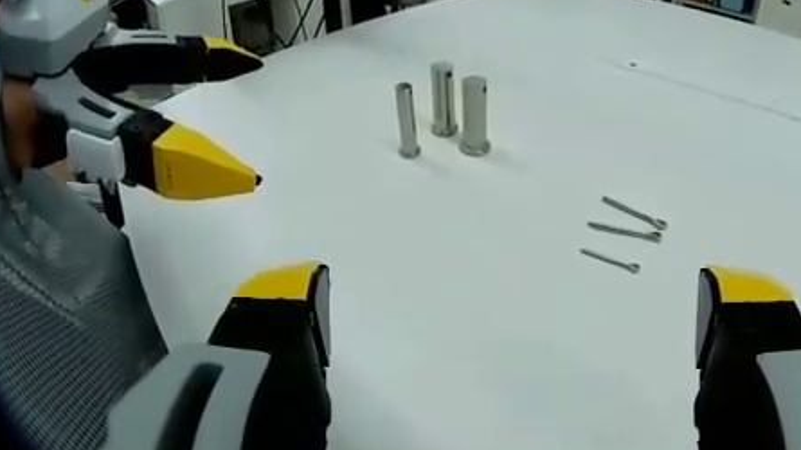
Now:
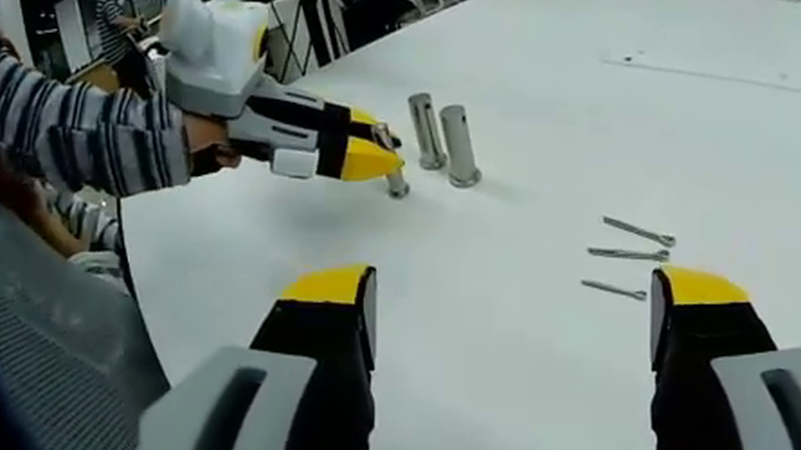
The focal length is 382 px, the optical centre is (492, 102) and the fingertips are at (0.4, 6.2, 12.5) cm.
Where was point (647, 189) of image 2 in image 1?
[644, 179]
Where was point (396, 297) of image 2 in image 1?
[400, 248]
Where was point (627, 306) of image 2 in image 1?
[621, 277]
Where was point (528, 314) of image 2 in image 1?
[529, 273]
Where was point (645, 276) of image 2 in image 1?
[639, 252]
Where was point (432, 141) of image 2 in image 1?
[447, 109]
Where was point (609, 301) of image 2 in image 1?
[604, 270]
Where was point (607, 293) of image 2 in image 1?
[603, 263]
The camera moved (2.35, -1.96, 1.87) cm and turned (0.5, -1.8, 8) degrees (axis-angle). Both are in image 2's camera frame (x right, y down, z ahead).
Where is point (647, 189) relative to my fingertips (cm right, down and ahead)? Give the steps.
Same point in image 1: (644, 179)
Lens distortion: too large to triangulate
Depth ≈ 27.0 cm
Right of the camera ≈ 11.8 cm
Down from the camera ≈ 6.7 cm
From the fingertips = (right, down, depth) - fingertips = (11.8, 6.7, 27.0) - (0.4, 6.2, 12.5) = (11.4, 0.5, 14.5) cm
Would the fingertips close on that exact spot? no
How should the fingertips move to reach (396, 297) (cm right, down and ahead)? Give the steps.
Same point in image 1: (400, 248)
Lens distortion: too large to triangulate
Depth ≈ 20.9 cm
Right of the camera ≈ -5.9 cm
Down from the camera ≈ 12.1 cm
From the fingertips = (right, down, depth) - fingertips = (-5.9, 12.1, 20.9) - (0.4, 6.2, 12.5) = (-6.3, 5.9, 8.4) cm
Would the fingertips close on that exact spot? no
